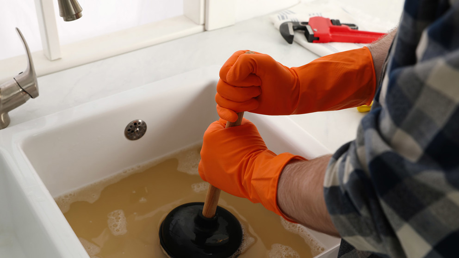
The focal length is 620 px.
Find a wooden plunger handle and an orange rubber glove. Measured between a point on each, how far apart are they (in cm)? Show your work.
Wooden plunger handle: at (213, 189), depth: about 98.2 cm
Orange rubber glove: at (294, 84), depth: about 96.3 cm
Offset in the image plane: about 20.9 cm
Depth offset = 98.2 - 96.3 = 1.9 cm
Total distance = sqrt(offset in the image plane^2 + depth offset^2) = sqrt(20.9^2 + 1.9^2) = 21.0 cm
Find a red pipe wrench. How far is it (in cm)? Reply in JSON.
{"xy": [327, 31], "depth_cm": 130.4}
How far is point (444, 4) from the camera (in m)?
0.662
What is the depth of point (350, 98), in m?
0.995
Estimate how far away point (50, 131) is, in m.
1.045
